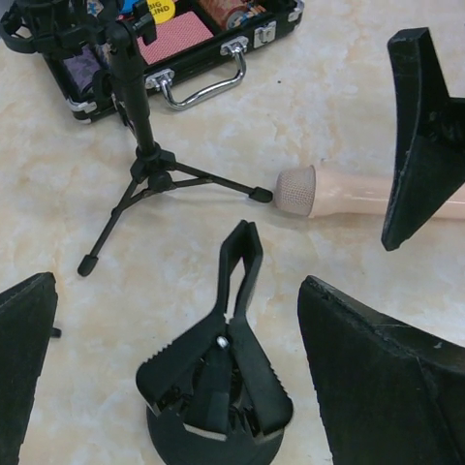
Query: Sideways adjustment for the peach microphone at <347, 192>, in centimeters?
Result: right 15.7 centimeters
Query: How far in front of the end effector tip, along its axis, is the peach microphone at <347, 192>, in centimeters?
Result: 18.9 centimeters
